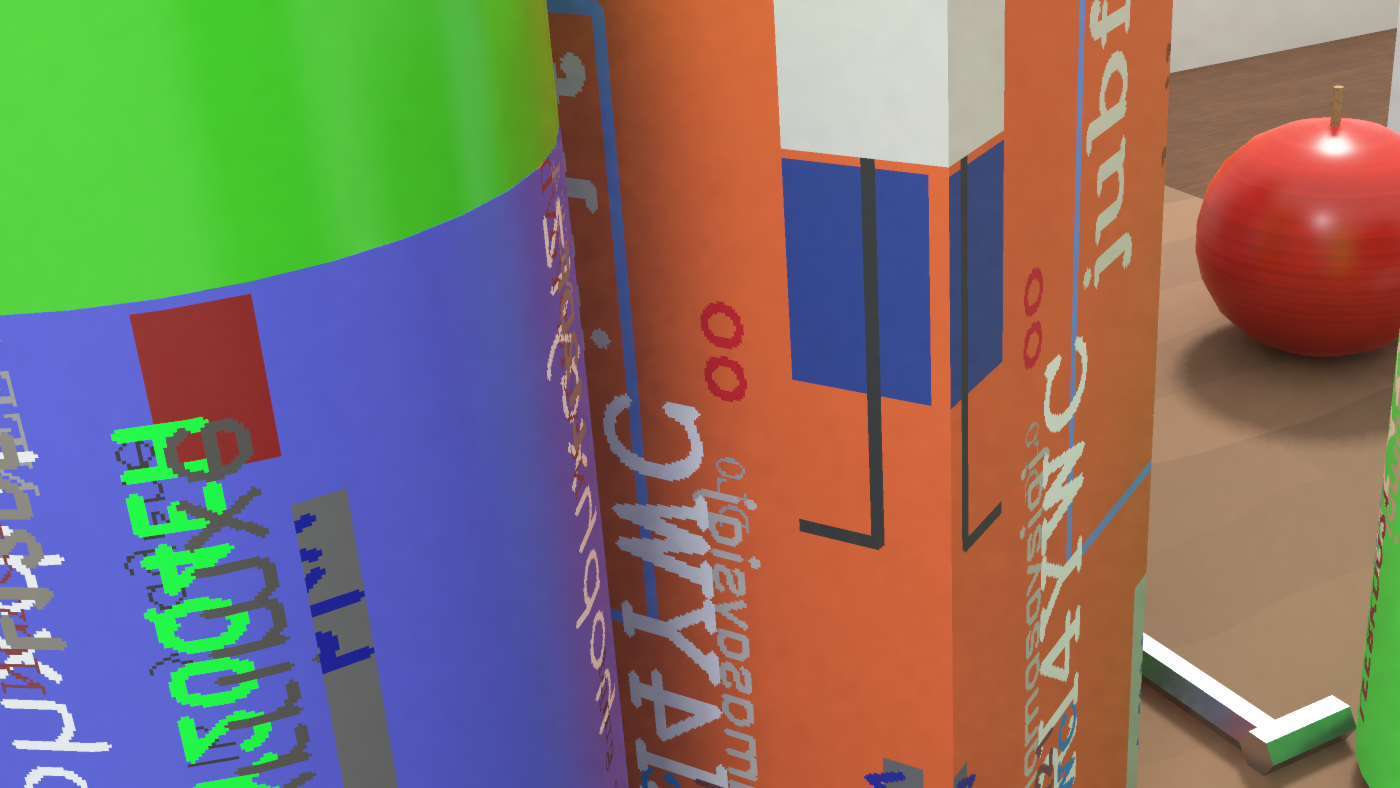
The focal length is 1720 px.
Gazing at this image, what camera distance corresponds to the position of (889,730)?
204mm

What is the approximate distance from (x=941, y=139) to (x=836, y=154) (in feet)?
0.040

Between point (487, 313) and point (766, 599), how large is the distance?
0.071 m

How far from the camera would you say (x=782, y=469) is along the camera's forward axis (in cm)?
19.7

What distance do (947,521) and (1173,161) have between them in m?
2.962

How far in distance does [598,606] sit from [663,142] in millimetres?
51

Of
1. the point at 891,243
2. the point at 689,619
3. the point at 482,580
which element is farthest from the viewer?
the point at 689,619

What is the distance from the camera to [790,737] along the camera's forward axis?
0.213 m

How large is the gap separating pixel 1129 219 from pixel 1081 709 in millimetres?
69

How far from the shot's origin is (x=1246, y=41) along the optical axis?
359.2 cm

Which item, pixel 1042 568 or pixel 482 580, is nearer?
pixel 482 580

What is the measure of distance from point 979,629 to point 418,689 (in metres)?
0.075

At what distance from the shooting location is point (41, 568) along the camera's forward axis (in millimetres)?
138

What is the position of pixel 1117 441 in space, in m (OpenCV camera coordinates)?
(0.056, 0.006, 0.233)

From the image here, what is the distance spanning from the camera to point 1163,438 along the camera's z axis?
16.78 inches

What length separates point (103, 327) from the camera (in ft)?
0.425

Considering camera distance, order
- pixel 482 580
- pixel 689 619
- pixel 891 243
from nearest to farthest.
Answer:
pixel 482 580 < pixel 891 243 < pixel 689 619

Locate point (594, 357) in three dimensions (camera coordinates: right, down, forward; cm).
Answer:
(-1.3, -0.4, 20.6)

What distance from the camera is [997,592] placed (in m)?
0.203

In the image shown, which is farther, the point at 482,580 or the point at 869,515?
the point at 869,515

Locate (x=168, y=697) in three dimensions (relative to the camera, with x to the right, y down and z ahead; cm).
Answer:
(-4.4, 2.5, 14.3)

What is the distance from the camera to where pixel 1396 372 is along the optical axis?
27.1 centimetres
